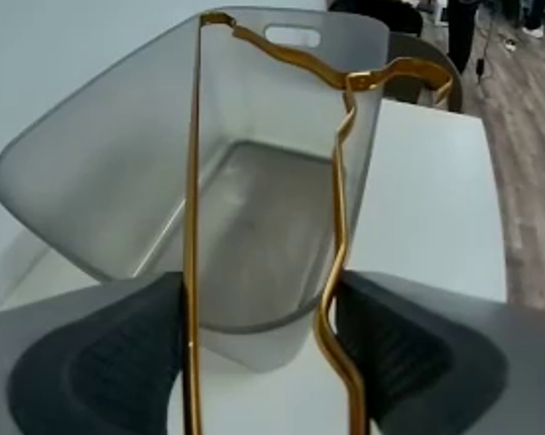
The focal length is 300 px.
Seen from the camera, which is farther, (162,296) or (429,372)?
(162,296)

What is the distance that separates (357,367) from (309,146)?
412 mm

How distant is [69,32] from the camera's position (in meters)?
0.294

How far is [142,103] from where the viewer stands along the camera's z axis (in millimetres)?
293

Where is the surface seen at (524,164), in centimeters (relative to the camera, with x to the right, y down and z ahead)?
(147.9, -21.1, 146.0)

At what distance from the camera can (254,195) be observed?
446 mm

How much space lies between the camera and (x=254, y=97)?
43.2 centimetres

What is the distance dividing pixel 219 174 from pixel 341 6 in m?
1.153

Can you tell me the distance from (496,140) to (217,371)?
6.554 feet

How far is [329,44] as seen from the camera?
328 millimetres

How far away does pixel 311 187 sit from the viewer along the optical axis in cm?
45.2

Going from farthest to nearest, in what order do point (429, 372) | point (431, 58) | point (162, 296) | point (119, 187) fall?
point (431, 58) > point (119, 187) > point (162, 296) > point (429, 372)

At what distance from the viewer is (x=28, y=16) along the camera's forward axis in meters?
0.233

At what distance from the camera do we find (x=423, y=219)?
41.6 cm

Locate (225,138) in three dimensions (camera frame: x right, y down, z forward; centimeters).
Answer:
(-8.0, -13.0, 48.3)

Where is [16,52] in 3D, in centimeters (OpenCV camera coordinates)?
(-30.7, -17.3, 24.3)

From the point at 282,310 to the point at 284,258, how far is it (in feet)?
0.214

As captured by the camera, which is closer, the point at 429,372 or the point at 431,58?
the point at 429,372

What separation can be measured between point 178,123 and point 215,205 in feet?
0.441

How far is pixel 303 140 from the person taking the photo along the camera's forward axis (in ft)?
1.530

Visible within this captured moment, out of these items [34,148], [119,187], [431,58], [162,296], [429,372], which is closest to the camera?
[429,372]

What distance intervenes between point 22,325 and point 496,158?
6.545 ft

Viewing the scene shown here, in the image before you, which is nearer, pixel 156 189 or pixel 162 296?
pixel 162 296
